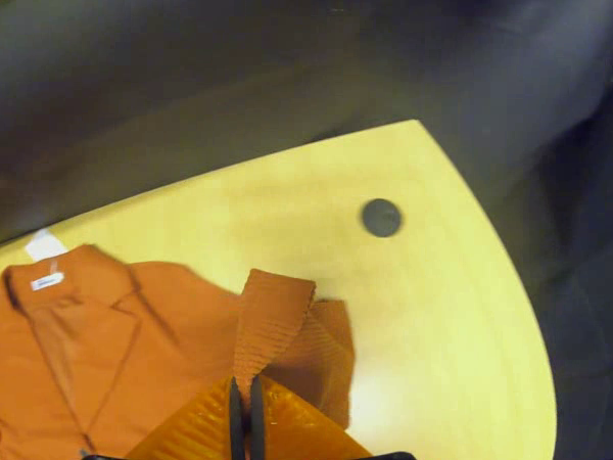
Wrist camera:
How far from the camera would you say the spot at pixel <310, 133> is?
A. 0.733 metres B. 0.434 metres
B
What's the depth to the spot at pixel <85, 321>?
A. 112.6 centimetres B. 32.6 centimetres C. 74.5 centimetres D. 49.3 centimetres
B
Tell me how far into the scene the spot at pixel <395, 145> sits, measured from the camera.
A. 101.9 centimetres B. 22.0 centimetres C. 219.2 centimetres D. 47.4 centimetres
D
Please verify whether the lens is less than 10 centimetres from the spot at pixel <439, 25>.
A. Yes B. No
B
